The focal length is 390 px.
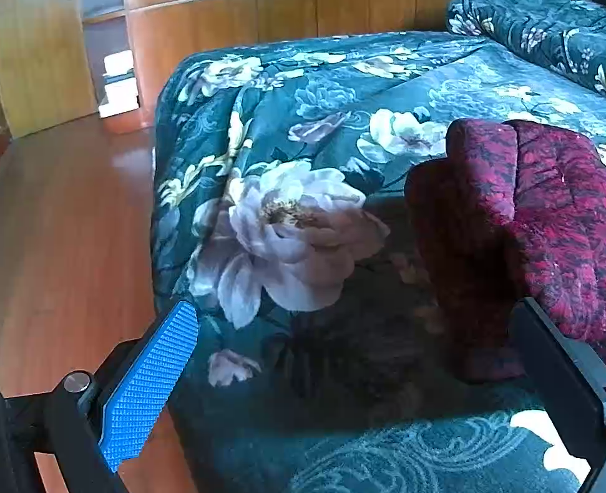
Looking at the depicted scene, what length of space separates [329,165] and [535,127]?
277mm

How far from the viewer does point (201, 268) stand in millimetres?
393

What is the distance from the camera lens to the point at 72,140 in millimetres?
2085

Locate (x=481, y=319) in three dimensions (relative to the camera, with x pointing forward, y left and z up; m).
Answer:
(0.223, -0.111, -0.049)

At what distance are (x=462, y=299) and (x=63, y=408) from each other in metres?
0.233

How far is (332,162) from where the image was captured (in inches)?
20.51

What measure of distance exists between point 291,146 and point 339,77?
1.003ft

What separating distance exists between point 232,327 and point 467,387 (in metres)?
0.198

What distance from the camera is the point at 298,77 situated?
0.736m

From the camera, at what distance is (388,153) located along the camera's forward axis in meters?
0.546

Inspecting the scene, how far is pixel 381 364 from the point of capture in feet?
0.914

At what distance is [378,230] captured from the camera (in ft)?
1.354

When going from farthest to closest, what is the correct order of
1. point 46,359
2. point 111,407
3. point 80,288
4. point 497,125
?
point 80,288
point 46,359
point 497,125
point 111,407

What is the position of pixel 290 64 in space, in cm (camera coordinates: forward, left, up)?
(90.3, 4.1, 45.7)

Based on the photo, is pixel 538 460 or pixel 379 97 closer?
pixel 538 460

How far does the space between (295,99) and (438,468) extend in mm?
647

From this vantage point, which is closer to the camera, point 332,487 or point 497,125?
point 332,487

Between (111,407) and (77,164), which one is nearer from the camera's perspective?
(111,407)

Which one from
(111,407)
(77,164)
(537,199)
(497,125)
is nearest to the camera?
(111,407)

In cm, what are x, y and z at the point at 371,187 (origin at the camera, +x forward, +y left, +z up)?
(48.1, -8.6, 7.5)

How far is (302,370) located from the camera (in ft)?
0.949

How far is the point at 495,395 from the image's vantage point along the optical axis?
22.9cm

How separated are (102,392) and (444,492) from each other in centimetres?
19.6
